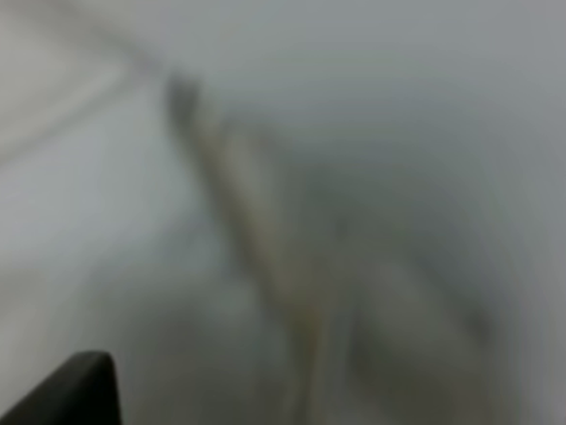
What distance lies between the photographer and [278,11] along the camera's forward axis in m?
0.298

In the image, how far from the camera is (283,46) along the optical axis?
0.293 metres

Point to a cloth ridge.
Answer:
(279, 282)

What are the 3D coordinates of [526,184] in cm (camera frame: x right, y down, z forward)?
(9.4, -1.1, 31.3)

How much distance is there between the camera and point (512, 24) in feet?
1.098

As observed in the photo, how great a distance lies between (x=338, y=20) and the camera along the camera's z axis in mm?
305

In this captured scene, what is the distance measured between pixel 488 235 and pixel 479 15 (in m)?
0.094

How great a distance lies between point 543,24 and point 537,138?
0.053m

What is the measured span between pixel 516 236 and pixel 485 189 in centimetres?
2.1

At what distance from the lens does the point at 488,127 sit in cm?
31.6

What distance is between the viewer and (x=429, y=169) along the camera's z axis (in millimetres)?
301

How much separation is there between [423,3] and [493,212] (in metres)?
0.089

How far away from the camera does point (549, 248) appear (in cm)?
30.5

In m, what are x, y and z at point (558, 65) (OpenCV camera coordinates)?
(0.114, -0.061, 0.335)

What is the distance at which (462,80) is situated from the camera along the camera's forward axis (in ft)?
1.047
